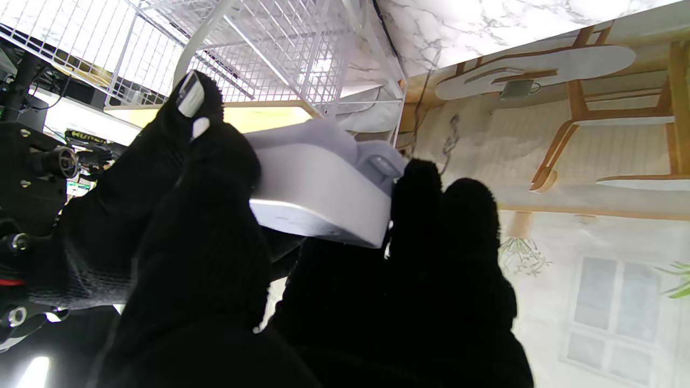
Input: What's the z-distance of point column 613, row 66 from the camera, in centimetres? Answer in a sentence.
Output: Point column 613, row 66 has a depth from the camera of 56 centimetres.
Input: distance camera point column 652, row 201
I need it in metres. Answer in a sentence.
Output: The z-distance from the camera to point column 652, row 201 is 0.40 metres.
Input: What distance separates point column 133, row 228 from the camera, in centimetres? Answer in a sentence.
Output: The estimated depth of point column 133, row 228 from the camera is 13 centimetres.
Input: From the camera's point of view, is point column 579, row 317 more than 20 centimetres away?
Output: Yes
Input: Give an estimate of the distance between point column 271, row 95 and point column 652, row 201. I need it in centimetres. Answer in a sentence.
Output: Point column 271, row 95 and point column 652, row 201 are 67 centimetres apart.
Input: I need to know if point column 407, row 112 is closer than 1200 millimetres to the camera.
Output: Yes
